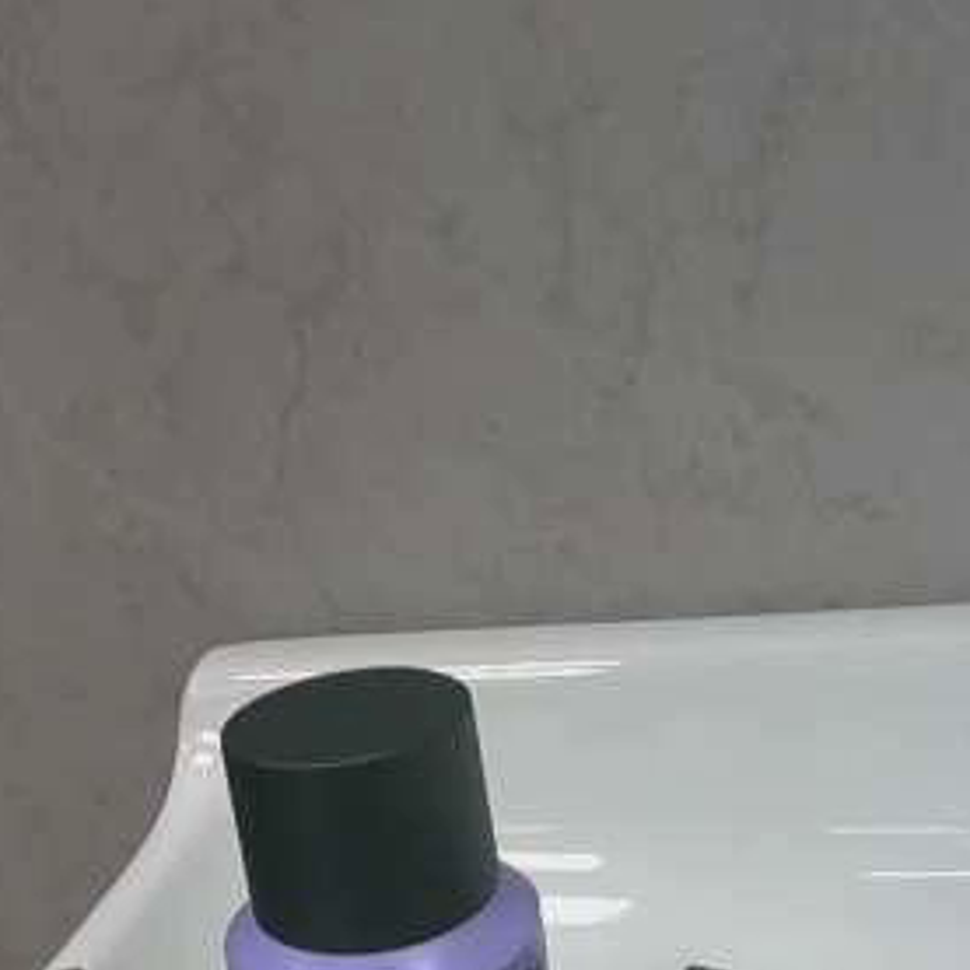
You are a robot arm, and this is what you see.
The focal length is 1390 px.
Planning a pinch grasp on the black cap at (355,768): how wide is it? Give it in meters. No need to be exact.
0.03
